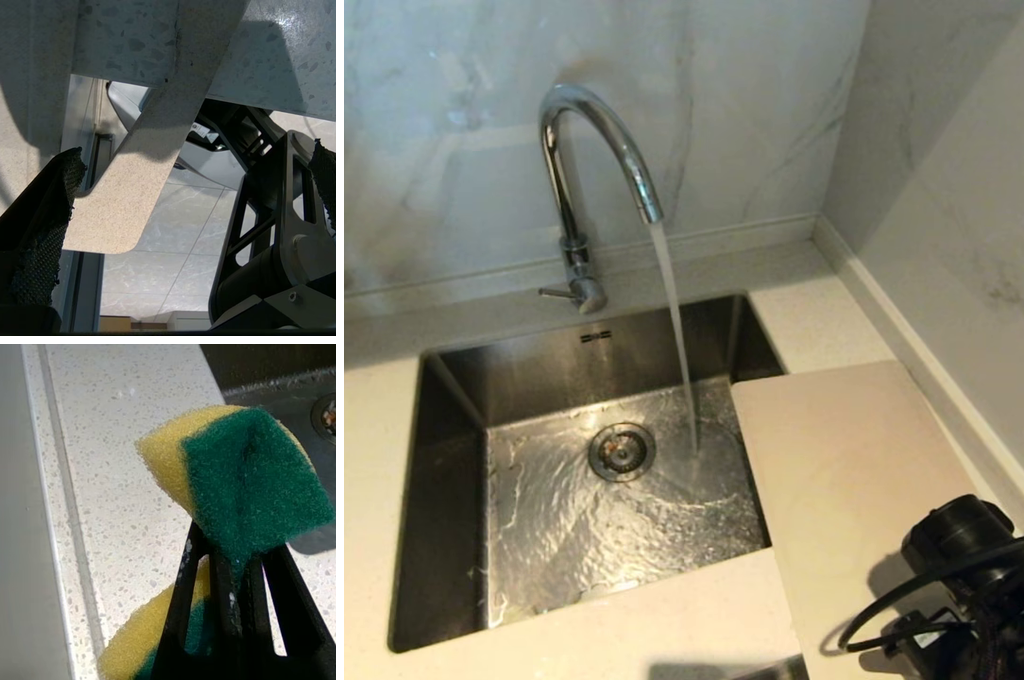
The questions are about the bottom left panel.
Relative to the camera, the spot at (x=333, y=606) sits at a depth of 306 millimetres.
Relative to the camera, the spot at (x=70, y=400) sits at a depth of 411 millimetres.
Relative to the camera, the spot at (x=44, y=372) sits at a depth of 415 millimetres.
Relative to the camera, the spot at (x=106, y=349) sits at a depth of 437 millimetres.
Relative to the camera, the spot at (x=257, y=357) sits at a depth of 689 millimetres.
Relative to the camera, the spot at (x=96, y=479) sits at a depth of 374 millimetres.
